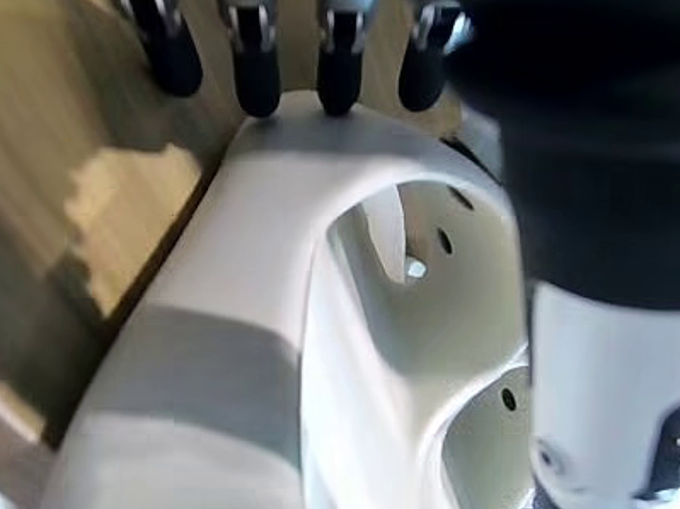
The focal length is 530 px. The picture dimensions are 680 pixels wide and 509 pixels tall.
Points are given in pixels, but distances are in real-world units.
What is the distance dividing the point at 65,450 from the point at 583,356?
8.0 centimetres

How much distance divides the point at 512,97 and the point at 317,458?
0.253 feet

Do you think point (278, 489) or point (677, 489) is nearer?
point (278, 489)

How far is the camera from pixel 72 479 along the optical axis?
0.227 feet

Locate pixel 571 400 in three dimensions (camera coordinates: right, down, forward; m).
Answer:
(0.038, 0.024, 0.089)

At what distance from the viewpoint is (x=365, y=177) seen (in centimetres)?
14.2

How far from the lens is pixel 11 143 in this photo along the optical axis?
10.2 cm

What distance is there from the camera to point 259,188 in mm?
132

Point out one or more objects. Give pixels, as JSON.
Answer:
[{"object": "slipper", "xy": [251, 399]}]

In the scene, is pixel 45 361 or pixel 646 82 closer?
pixel 646 82

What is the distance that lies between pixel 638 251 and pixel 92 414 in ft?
0.262

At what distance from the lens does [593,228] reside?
0.228 feet

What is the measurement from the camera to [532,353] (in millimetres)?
93

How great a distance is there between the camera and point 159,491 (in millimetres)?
68

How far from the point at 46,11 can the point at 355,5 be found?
6.9 cm

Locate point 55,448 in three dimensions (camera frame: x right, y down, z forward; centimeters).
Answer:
(-5.2, 3.5, 9.0)

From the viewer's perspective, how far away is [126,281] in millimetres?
126

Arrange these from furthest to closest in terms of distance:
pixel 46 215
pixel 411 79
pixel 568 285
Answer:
pixel 411 79 > pixel 46 215 > pixel 568 285
